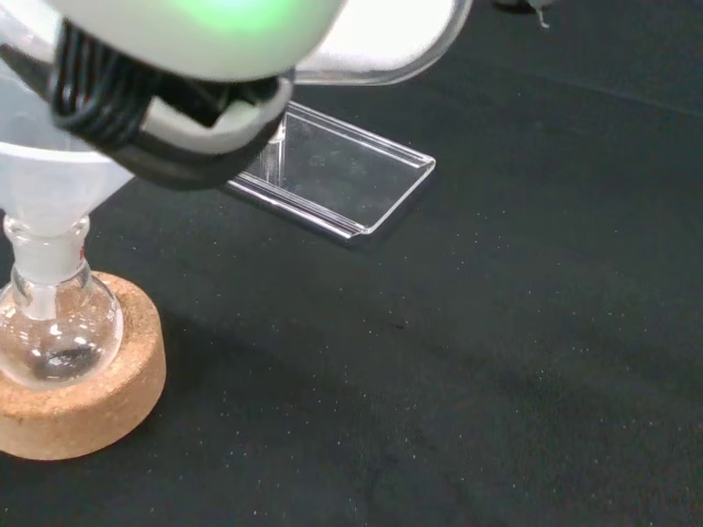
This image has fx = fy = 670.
Is there a flask in view?
yes
For the point at <461, 369> and the point at <54, 191>, which is farther from the camera?
the point at <461, 369>
If I'm looking through this camera, how far away is the point at <270, 298>?
334 mm
Does this frame include the frosted funnel cone?
yes
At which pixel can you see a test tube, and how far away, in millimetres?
I don't see any test tube in this image.
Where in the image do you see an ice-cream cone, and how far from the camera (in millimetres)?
I can't tell, because I don't see any ice-cream cone.
